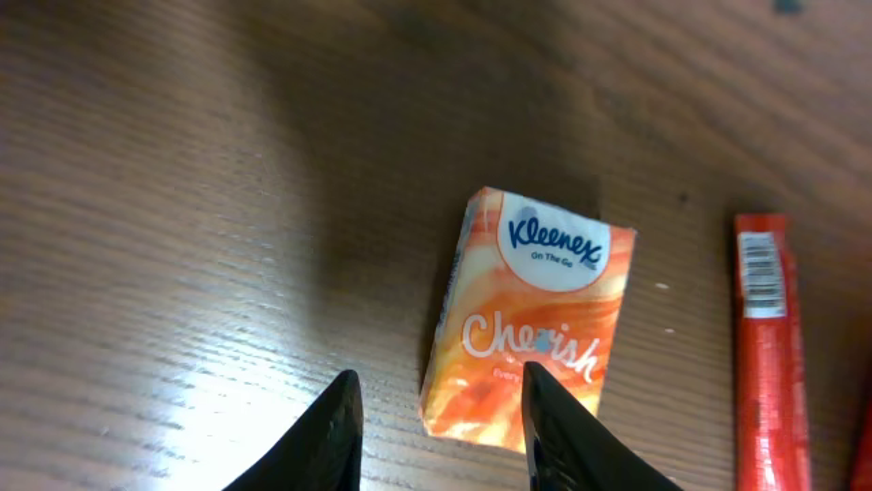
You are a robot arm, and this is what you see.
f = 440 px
Sweeping a ruler's edge top-to-bottom across the picture, which object does it meet first, the red stick packet @ 773,469 or the printed barcode @ 758,250? Format: JSON
Answer: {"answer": "the printed barcode"}
Would rotating the camera to the right push the red stick packet @ 773,469 further from the centre of view? Format: JSON
Answer: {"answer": "no"}
Suppose the printed barcode @ 758,250 gets bumped leftward in the photo. Does that move it toward the centre? Format: JSON
Answer: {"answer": "yes"}
